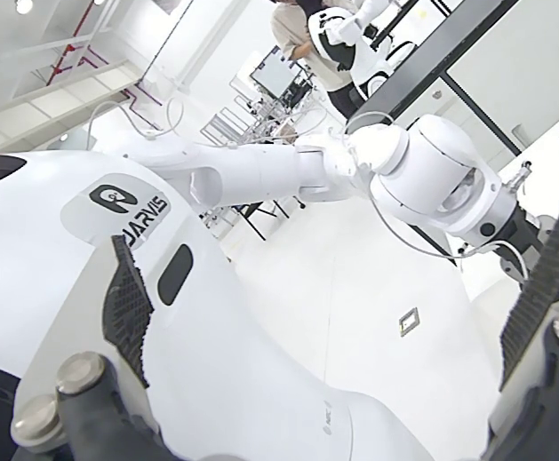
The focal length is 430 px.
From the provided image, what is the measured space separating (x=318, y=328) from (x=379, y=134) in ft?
7.979

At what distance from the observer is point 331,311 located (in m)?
2.776

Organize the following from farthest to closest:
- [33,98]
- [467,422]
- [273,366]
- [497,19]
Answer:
[33,98] → [467,422] → [497,19] → [273,366]

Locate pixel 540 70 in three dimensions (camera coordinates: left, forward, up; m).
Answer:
(-0.633, 0.947, 0.395)

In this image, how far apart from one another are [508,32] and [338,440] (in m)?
0.952

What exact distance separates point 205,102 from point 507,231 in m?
5.958

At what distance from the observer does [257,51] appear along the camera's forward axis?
5468 millimetres

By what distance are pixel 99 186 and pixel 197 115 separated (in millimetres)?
5960

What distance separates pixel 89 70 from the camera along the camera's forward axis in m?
5.838

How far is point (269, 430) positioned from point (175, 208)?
21.8cm

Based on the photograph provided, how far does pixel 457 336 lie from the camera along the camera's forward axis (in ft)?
5.539

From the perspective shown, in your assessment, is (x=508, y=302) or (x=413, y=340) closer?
(x=508, y=302)

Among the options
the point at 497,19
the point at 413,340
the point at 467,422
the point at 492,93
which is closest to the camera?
the point at 497,19

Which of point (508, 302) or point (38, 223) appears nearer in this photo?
point (38, 223)

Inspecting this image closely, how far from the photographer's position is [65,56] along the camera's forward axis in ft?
18.598

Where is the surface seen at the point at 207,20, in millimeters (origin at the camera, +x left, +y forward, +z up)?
(954, 5503, 2635)

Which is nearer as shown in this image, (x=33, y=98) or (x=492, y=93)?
(x=492, y=93)

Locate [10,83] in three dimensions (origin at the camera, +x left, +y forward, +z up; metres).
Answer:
(3.046, 5.226, 1.664)

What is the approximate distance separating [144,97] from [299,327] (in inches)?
170.63

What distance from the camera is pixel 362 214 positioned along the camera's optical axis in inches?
135.63

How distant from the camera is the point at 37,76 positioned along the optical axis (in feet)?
18.186

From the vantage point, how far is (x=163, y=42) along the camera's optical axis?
5727 mm

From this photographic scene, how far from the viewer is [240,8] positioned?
5.316 meters
